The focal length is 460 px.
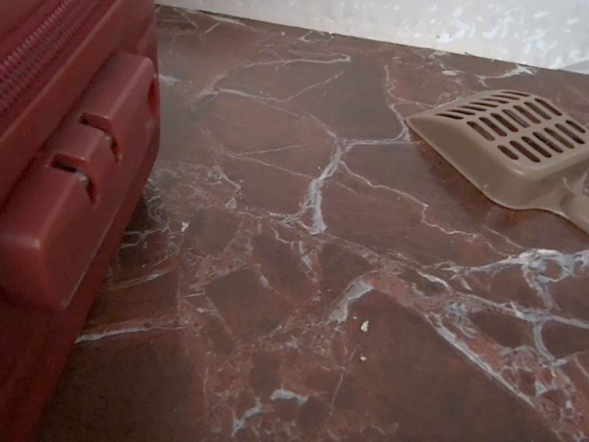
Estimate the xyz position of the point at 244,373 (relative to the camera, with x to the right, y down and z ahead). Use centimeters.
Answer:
(-2.1, 5.9, 19.1)

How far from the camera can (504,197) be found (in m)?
0.28

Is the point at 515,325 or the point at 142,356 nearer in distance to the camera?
the point at 142,356

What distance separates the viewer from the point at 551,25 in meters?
0.41

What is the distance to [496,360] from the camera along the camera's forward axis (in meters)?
0.21

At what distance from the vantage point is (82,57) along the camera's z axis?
0.463 feet

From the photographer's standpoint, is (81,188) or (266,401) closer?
(81,188)

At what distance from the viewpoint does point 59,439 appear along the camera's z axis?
0.16m

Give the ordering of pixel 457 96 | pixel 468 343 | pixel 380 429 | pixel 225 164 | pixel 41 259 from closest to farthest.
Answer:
pixel 41 259 → pixel 380 429 → pixel 468 343 → pixel 225 164 → pixel 457 96

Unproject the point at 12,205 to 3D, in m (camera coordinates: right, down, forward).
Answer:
(-0.073, -0.004, 0.115)

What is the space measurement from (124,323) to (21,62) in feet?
0.38

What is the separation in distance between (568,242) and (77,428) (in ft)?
0.86

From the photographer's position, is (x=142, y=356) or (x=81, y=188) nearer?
(x=81, y=188)

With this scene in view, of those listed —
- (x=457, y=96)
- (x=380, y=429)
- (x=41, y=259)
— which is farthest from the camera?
(x=457, y=96)

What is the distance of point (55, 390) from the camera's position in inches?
6.89

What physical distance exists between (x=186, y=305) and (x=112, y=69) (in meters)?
0.10

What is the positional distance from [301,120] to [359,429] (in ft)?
0.64

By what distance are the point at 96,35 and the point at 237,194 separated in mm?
124

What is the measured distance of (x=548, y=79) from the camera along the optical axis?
15.48 inches

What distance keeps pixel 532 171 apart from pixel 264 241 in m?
0.16

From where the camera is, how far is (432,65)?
0.39 m

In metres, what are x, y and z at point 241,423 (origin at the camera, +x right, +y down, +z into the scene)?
(-0.021, 0.073, 0.177)

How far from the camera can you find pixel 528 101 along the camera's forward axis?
1.046 feet
